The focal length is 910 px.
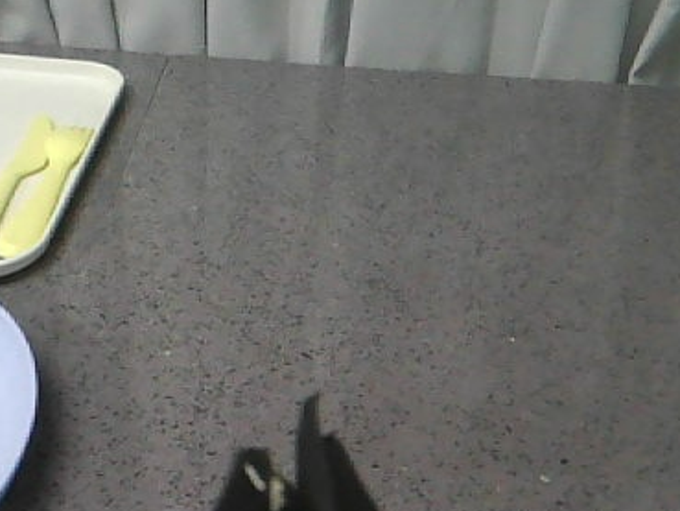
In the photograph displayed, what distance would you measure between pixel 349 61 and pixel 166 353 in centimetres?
37.2

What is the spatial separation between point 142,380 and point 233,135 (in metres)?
0.249

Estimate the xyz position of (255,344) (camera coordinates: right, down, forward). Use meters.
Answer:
(-0.042, 0.044, 0.445)

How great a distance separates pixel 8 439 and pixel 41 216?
18.4cm

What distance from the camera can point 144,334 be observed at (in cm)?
44.3

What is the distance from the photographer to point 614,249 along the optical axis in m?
0.542

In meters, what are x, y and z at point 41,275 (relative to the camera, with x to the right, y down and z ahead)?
(-0.159, 0.011, 0.473)

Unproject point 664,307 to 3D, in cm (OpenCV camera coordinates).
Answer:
(17.2, 2.8, 50.1)

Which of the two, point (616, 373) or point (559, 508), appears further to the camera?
point (616, 373)

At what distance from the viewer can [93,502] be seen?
358mm

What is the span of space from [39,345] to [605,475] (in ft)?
0.868

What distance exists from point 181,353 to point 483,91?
0.376 metres

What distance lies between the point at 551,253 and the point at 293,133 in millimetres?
199

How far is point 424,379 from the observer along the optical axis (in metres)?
0.436

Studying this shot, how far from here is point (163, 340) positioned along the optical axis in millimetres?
440

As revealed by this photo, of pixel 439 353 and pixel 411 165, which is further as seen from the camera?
pixel 411 165

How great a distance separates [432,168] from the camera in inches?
23.82

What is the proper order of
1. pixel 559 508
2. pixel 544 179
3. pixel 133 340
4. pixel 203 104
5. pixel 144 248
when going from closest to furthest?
1. pixel 559 508
2. pixel 133 340
3. pixel 144 248
4. pixel 544 179
5. pixel 203 104

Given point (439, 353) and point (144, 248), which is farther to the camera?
point (144, 248)

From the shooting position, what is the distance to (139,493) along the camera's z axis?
0.364 metres

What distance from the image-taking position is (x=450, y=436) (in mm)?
407

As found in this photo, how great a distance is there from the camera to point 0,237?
488mm

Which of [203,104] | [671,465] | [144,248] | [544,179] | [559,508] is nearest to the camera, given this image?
[559,508]
